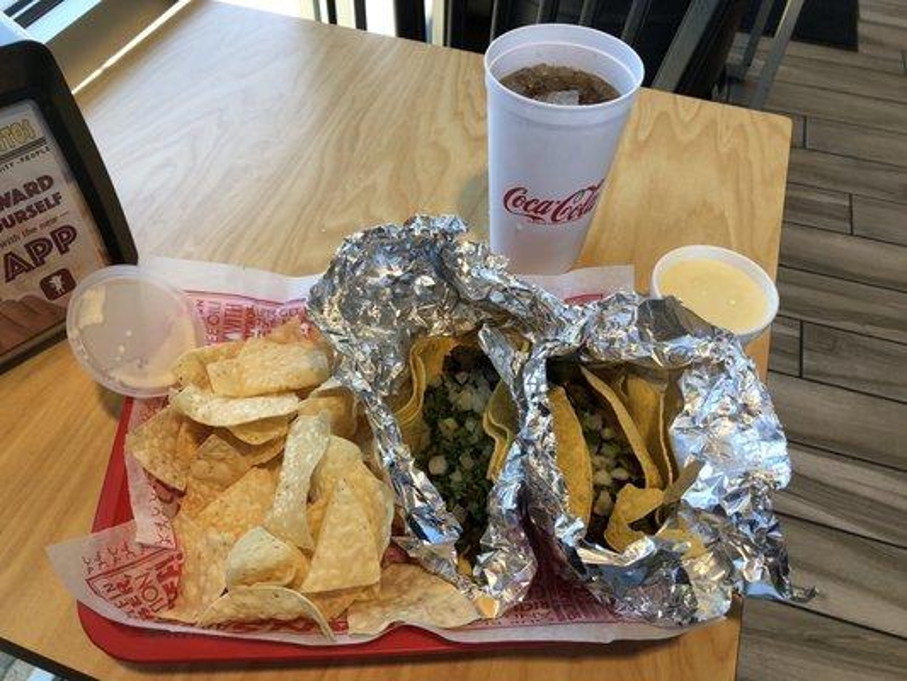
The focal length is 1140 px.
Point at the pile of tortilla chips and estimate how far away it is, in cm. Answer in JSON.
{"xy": [279, 494], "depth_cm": 64.2}
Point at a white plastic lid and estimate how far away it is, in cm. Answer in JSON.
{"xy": [131, 329], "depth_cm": 71.5}
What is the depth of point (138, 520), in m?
0.655
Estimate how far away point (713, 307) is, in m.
0.732
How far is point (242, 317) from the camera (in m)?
0.753
